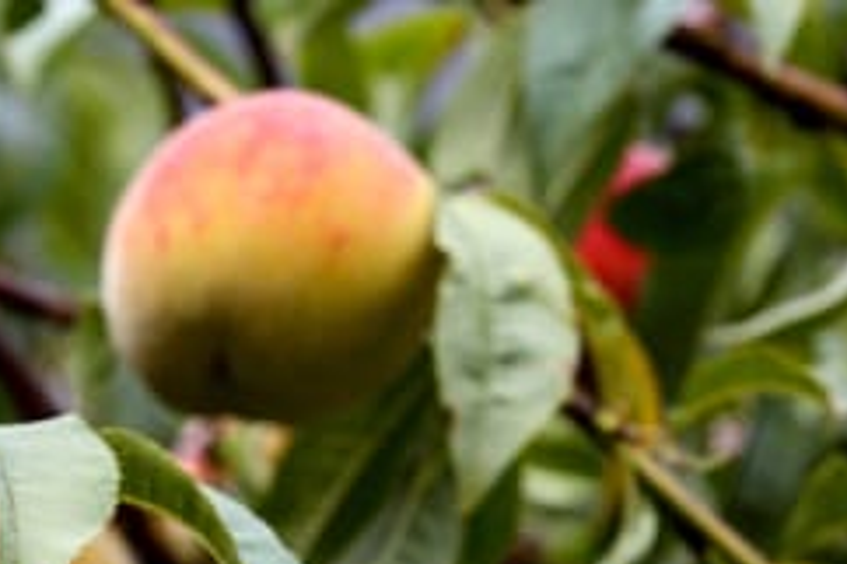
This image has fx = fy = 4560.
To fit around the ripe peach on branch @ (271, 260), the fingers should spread 6.9 centimetres.
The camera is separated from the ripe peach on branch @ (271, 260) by 94.5 centimetres.
